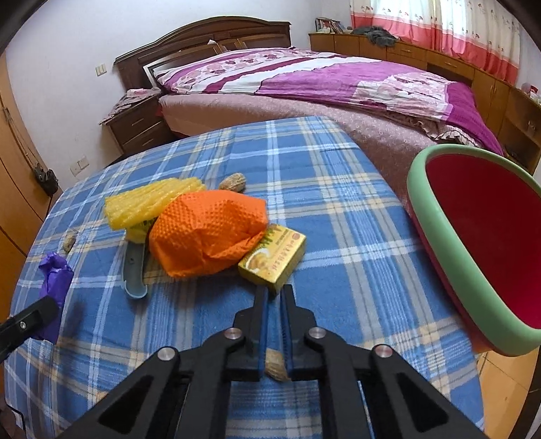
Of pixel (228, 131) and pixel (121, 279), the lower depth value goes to pixel (121, 279).
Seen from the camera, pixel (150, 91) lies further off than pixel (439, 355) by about 119.4 centimetres.
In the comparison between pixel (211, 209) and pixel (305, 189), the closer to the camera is pixel (211, 209).
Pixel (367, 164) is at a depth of 21.1 centimetres.
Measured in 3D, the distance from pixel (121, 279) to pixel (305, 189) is 18.1 centimetres.
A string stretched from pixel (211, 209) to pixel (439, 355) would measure 16.4 centimetres.
